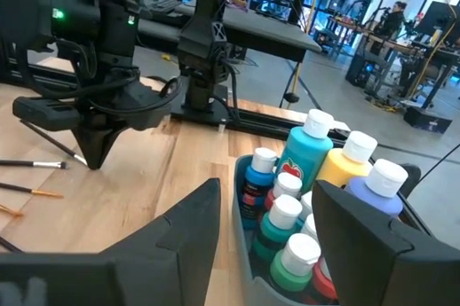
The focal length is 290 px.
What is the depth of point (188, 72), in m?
0.537
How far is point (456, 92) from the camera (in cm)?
519.3
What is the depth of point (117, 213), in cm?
33.8
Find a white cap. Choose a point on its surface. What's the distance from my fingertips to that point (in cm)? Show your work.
Where the fingertips would meet: pixel (272, 209), depth ≈ 10.9 cm
White cap: pixel (387, 176), depth ≈ 23.5 cm
Forward = object depth - fingertip depth = 23.5 - 10.9 = 12.6 cm
Right of the fingertips ≈ 10.7 cm
Down from the fingertips ≈ -0.5 cm
Straight-line distance = √(forward² + right² + down²) = √(12.6² + 10.7² + (-0.5)²) = 16.5 cm
